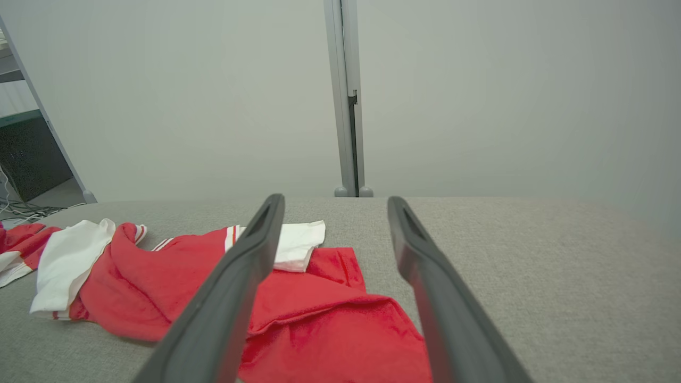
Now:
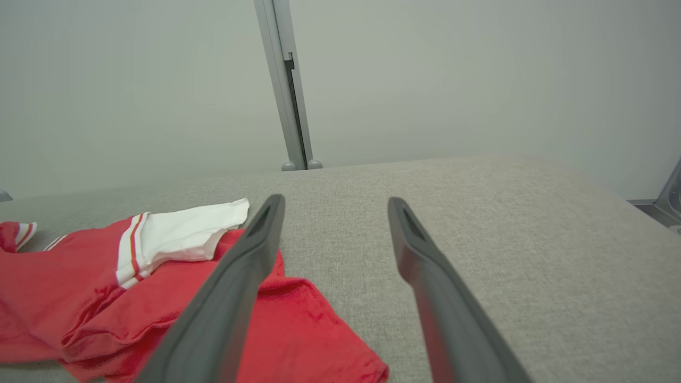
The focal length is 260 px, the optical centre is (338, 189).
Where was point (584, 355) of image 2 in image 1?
out of view
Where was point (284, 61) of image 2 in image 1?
[348, 97]
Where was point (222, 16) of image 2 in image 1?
[299, 58]
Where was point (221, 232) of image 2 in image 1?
[311, 249]
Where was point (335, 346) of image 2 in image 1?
[421, 359]
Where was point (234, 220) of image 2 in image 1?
[314, 239]
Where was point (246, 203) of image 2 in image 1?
[322, 225]
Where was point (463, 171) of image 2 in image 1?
[524, 211]
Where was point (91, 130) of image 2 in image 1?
[174, 146]
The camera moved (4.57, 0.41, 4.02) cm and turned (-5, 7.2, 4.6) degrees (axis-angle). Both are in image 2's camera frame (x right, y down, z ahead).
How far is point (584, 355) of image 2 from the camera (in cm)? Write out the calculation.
In image 1: out of view, so can't triangulate
Depth ~ 14.4 cm
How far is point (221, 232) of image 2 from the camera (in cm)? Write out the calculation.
In image 1: (311, 249)
Lens distortion: small
Corrected for the turn = (311, 249) rotated by (5, -7.2, -4.6) degrees = (282, 230)
Parallax in x = 282 - 221 = 61 px
Pixels from centre = 282 - 338 = -56 px
Depth = (focal length * move right - pixels from centre * move ahead) / parallax = (260 * 4.57 - (-56) * 4.02) / 61 = (1188.2 - (-225.12)) / 61 = 1413.32 / 61 = 23.2 cm
